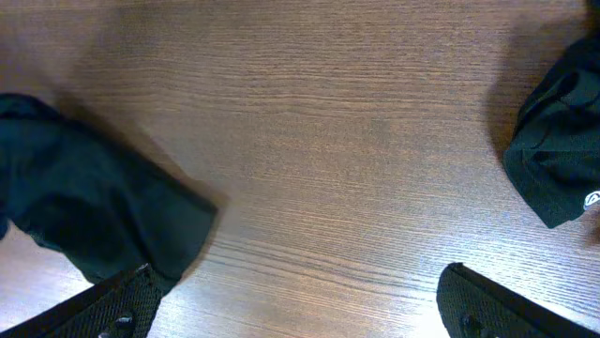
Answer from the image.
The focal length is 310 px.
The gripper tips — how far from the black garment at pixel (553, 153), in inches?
9.3 inches
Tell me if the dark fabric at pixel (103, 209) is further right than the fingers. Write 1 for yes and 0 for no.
0
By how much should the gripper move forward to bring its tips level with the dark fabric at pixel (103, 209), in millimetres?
206 millimetres
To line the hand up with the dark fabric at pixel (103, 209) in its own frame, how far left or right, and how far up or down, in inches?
left by 8.3 inches, down by 4.2 inches
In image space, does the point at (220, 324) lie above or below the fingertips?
below
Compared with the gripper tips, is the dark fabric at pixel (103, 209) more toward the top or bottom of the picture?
top
